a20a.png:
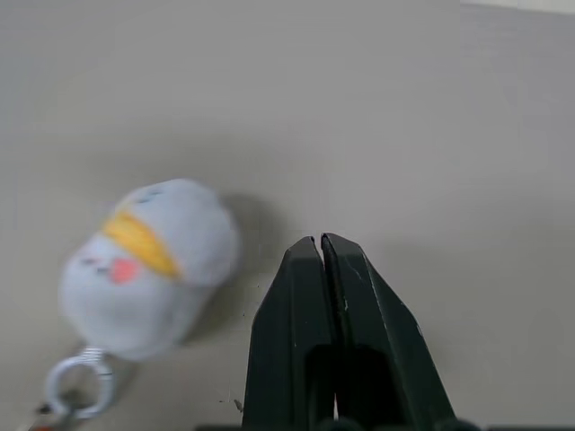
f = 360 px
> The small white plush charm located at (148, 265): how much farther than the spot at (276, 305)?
The small white plush charm located at (148, 265) sits 5.4 centimeters further back.
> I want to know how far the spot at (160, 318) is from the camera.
It's about 12.7 centimeters away.
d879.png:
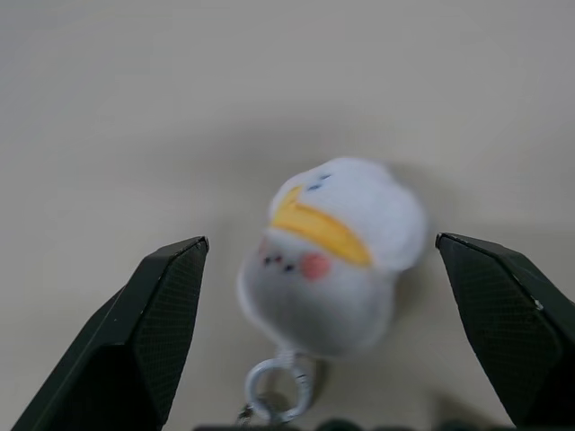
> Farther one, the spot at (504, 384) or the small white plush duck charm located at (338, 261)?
The small white plush duck charm located at (338, 261) is more distant.
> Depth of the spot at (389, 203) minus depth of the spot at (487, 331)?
Around 2.9 centimeters, I think.
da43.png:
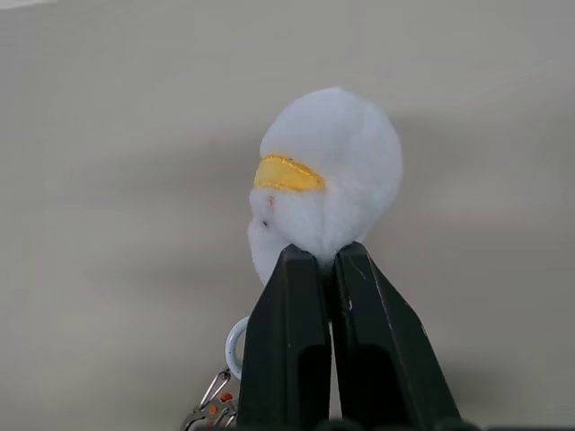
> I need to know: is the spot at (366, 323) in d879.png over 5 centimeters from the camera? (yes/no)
yes
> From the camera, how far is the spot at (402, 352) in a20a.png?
I'd estimate 6.1 centimeters.
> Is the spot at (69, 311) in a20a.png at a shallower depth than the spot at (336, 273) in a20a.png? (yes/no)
no
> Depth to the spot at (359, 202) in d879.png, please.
The camera is 10.8 centimeters from the spot at (359, 202) in d879.png.
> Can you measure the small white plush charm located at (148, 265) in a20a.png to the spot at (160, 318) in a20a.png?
Around 2.0 centimeters, point to point.
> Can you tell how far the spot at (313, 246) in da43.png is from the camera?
8.3 centimeters, roughly.
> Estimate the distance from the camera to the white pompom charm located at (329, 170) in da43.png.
Close to 8.7 centimeters.
